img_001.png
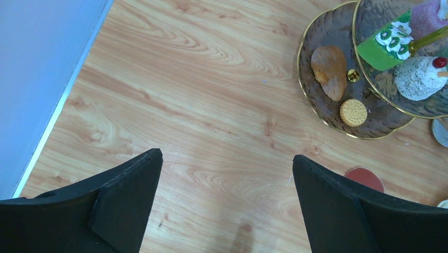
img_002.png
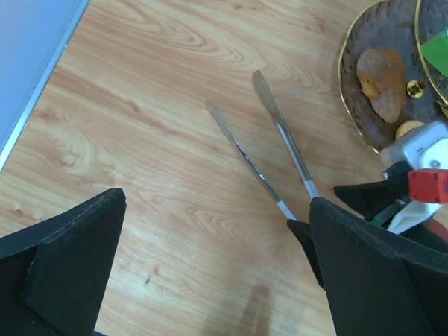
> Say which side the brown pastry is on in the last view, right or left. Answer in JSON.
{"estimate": "right"}
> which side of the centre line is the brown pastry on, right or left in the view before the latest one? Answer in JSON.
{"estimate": "right"}
